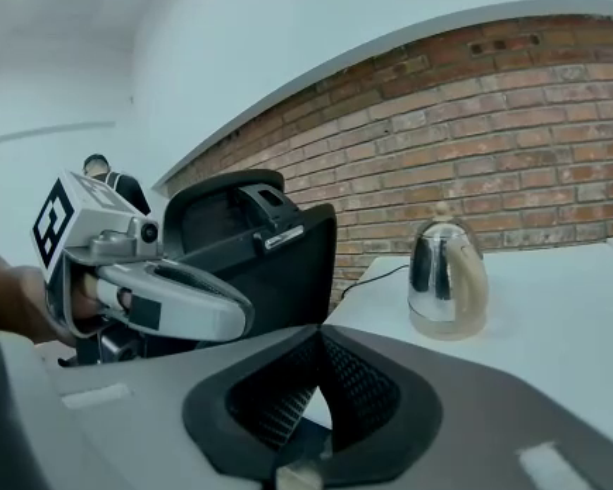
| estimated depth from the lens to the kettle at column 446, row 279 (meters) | 0.312 |
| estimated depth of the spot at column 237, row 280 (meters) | 0.376 |
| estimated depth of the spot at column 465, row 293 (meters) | 0.297 |
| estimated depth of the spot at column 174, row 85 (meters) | 1.032 |
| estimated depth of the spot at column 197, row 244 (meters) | 0.354 |
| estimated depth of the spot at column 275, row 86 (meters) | 0.642 |
